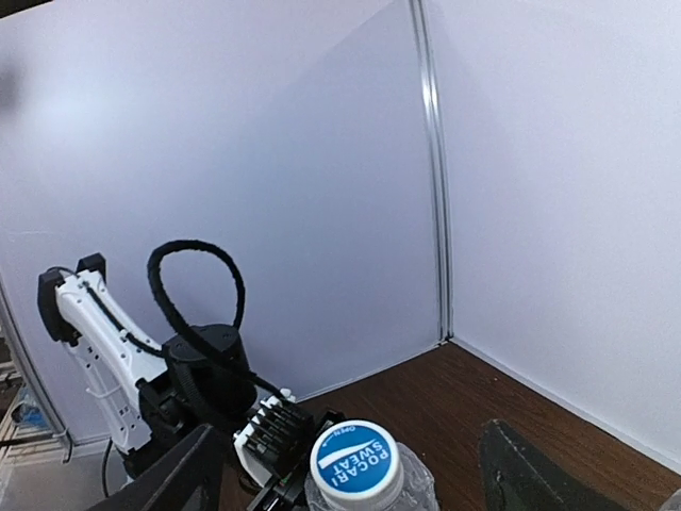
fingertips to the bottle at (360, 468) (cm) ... 1.9
